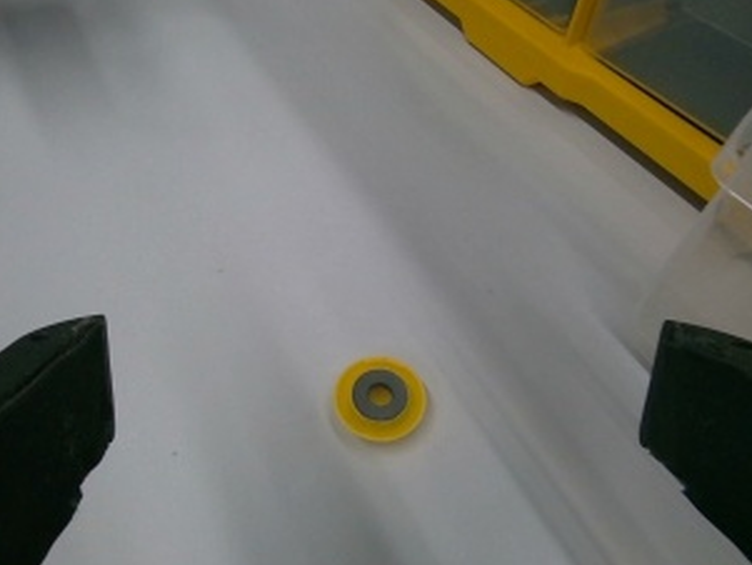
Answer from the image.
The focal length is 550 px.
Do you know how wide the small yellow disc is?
3.0 centimeters
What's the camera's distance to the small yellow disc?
18.1 centimeters
